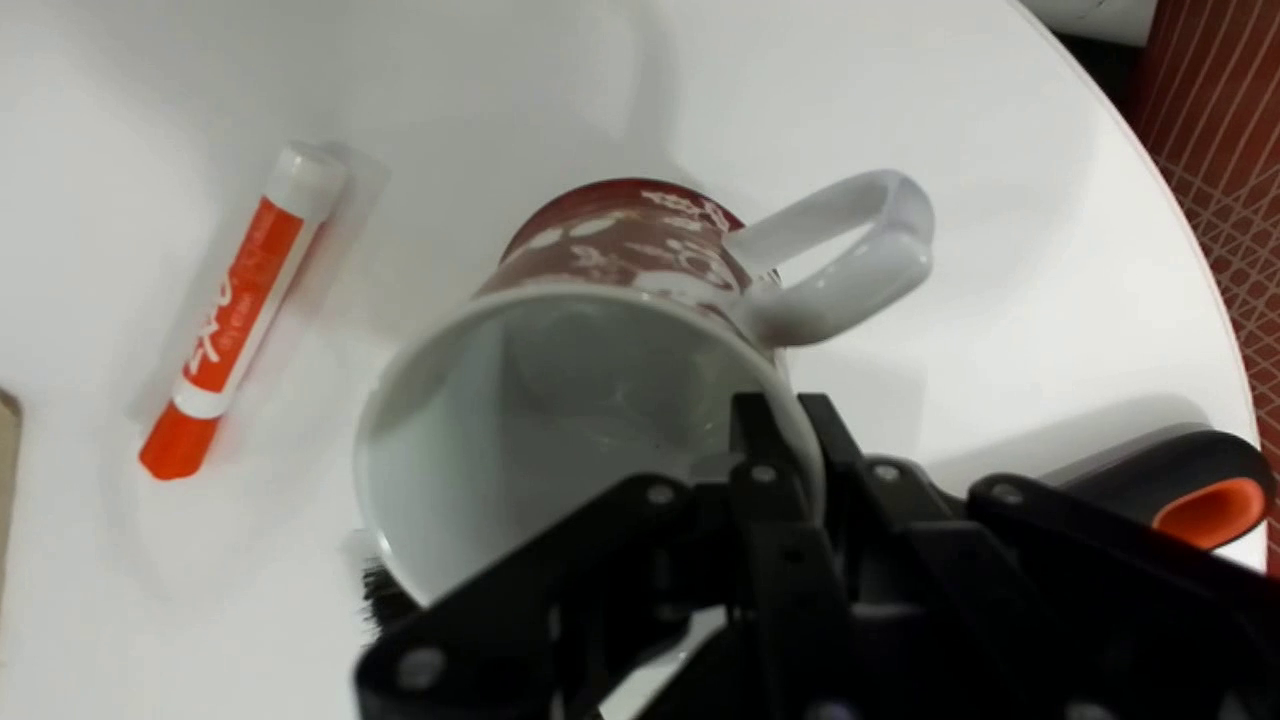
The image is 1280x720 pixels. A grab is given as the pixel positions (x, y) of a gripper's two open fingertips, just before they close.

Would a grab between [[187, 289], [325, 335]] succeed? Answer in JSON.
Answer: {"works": true}

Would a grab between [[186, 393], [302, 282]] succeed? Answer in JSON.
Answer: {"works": false, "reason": "too_narrow"}

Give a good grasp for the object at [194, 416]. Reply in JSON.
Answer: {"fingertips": [[193, 290], [306, 352]]}

